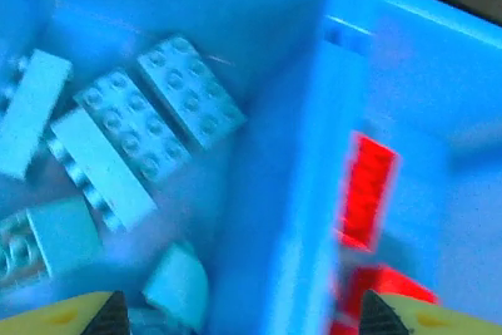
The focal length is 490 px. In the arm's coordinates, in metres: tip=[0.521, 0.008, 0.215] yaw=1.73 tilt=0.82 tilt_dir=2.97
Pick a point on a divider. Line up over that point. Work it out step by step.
Divider: pixel (307, 215)
Going straight down, the gripper lands at: (138, 296)
Error right in the image ≈ 0.052 m
Error up in the image ≈ 0.032 m
Image right, in the arm's axes = (cos(yaw), sin(yaw)) = (cos(1.73), sin(1.73)) = (-0.159, 0.987)
Image up, in the arm's axes = (-sin(yaw), cos(yaw)) = (-0.987, -0.159)
Move = error right × image right + error up × image up = 0.052 × (-0.159, 0.987) + 0.032 × (-0.987, -0.159) = (-0.040, 0.046) m
Target = tip + move = (0.521, 0.008) + (-0.040, 0.046) = (0.481, 0.054) m
Distance to move = √((-0.040)² + 0.046²) = 0.061 m
Already lined up (within 0.02 m)? 0.061 ≥ 0.02, so no
